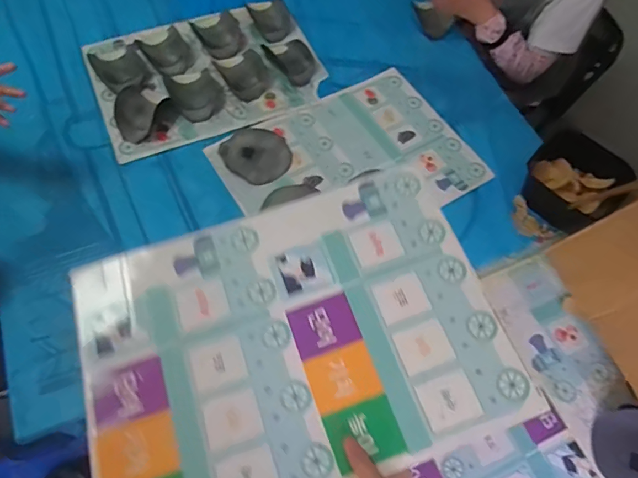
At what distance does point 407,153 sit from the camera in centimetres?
102.0

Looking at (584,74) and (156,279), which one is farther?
(584,74)

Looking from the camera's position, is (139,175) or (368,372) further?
(139,175)

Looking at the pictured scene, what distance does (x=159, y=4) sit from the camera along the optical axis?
1.258 m

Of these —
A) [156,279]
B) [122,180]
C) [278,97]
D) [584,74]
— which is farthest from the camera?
[584,74]

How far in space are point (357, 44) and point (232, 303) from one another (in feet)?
3.030

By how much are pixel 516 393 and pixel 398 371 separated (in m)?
0.146

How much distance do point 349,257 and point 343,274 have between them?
1.13 inches

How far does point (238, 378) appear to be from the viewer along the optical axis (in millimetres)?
551

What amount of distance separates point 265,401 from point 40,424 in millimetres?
438

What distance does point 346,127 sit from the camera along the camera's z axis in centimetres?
103.9

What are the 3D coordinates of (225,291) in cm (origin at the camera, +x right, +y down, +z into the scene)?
(-13.4, 7.5, 60.7)

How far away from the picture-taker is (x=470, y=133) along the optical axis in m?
1.074

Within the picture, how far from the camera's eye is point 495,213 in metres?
0.955

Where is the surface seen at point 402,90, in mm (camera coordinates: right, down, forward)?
(215, -383, 1124)

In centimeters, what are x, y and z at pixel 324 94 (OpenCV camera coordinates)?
(1.4, -36.5, 110.0)

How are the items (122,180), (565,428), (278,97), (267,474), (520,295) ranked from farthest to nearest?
1. (278,97)
2. (122,180)
3. (520,295)
4. (565,428)
5. (267,474)

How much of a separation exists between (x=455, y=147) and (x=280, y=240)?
0.600m

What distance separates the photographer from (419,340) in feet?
1.832

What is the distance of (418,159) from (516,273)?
337 millimetres

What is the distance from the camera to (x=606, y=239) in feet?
2.225

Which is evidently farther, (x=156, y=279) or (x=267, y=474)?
(x=156, y=279)

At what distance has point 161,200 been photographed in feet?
2.959
